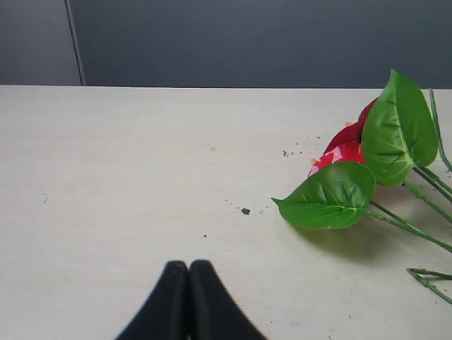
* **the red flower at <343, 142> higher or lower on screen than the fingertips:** higher
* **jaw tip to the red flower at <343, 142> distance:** 314 mm
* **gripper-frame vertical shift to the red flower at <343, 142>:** 29 mm down
